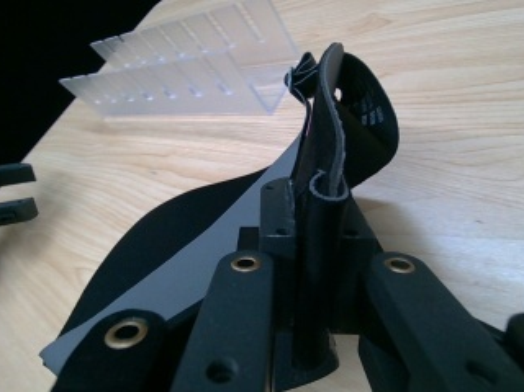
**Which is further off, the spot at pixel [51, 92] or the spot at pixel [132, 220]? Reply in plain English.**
Measured from the camera, the farther of the spot at pixel [51, 92] and the spot at pixel [132, 220] is the spot at pixel [51, 92].

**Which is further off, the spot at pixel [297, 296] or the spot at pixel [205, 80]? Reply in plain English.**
Measured from the camera, the farther of the spot at pixel [297, 296] and the spot at pixel [205, 80] is the spot at pixel [205, 80].

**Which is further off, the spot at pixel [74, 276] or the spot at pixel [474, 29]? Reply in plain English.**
Measured from the camera, the farther of the spot at pixel [74, 276] and the spot at pixel [474, 29] is the spot at pixel [74, 276].

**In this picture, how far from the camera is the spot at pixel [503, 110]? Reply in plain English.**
The camera sees the spot at pixel [503, 110] at a depth of 19cm.

